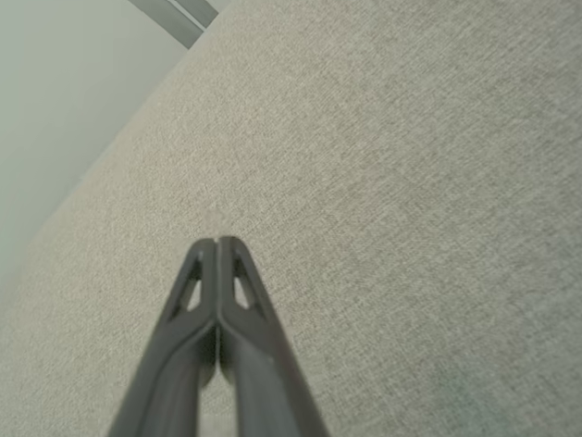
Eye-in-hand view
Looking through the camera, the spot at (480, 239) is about 16.3 cm away.
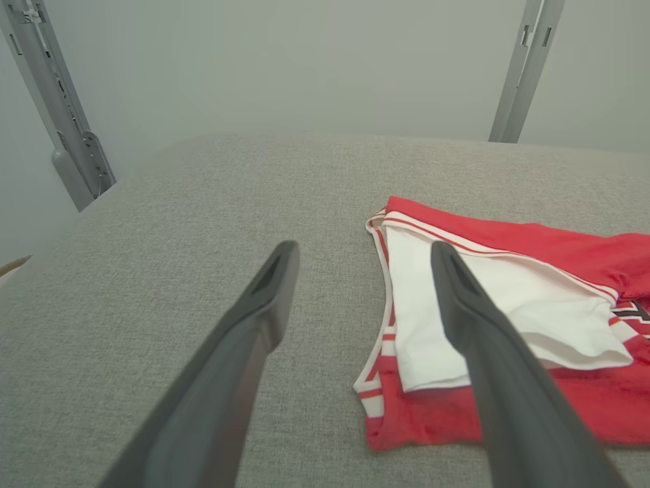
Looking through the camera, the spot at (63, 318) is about 23.2 cm away.
